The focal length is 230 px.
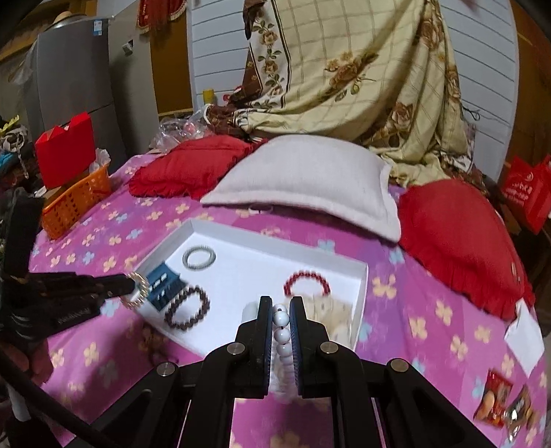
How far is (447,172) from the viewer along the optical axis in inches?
27.85

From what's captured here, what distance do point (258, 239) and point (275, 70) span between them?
0.868 metres

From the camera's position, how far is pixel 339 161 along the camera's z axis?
17.70 inches

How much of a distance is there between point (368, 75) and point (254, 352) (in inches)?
36.36

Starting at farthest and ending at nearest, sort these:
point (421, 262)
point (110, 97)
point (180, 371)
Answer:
point (110, 97) → point (421, 262) → point (180, 371)

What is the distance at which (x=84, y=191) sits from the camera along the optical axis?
0.489 m

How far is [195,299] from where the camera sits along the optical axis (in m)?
0.302

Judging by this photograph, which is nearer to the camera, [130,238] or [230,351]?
[230,351]

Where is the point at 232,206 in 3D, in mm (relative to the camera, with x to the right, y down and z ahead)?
(-96, -39, 503)

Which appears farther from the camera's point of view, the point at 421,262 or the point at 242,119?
the point at 242,119

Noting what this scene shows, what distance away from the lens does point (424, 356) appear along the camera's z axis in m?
0.213

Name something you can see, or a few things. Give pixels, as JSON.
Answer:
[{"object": "pearl string", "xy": [282, 338]}, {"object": "brown bracelet", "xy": [187, 307]}]

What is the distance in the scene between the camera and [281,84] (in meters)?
0.884

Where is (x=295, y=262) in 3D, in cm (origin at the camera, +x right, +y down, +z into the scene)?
(3.2, 6.2, 36.2)

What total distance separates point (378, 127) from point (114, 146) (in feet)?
5.014

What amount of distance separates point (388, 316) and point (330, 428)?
0.174m

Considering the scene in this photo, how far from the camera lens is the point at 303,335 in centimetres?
8.0

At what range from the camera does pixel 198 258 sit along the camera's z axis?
14.70 inches
